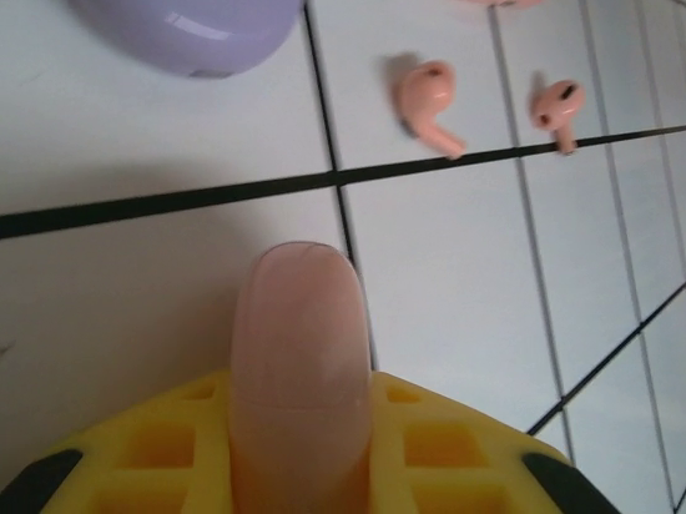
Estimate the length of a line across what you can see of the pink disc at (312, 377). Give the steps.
True size ~ 2.0 cm
Endpoints: (231, 377), (369, 377)
Size in the image = 369 - 231 = 138 px
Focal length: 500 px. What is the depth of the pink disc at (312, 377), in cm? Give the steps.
Depth = focal length * true size / size in the image = 500 * 2.0 / 138 = 7.2 cm
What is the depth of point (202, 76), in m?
0.102
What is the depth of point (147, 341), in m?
0.092
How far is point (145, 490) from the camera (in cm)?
6.0
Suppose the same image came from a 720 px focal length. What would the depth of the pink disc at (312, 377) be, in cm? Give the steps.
Depth = focal length * true size / size in the image = 720 * 2.0 / 138 = 10.4 cm
